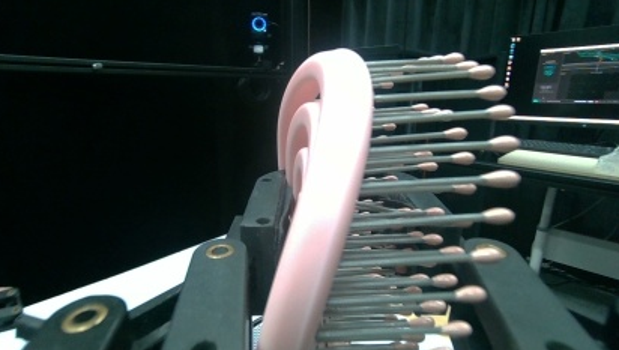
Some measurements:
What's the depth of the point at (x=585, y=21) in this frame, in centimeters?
Around 150.2 cm.
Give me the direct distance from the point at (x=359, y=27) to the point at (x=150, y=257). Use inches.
Around 71.2 in.
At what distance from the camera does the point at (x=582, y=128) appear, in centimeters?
Around 127.8 cm.
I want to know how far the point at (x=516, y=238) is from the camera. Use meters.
Around 1.519 m.
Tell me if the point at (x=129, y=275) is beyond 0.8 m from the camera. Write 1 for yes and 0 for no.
0
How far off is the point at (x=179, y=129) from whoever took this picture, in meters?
Around 1.238 m.
